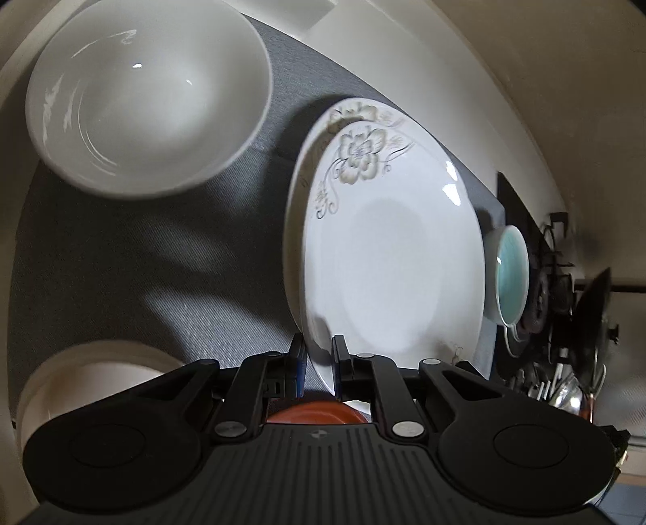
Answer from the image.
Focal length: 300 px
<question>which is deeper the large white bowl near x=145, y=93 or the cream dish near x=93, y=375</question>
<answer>Looks like the large white bowl.</answer>
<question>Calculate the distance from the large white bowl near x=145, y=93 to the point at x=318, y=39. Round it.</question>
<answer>It's about 6 inches.</answer>
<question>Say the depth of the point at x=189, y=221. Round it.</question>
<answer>Close to 6 inches.</answer>
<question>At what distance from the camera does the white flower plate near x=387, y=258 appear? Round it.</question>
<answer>Somewhere near 9 inches.</answer>
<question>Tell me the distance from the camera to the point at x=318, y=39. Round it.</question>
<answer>Somewhere near 8 inches.</answer>
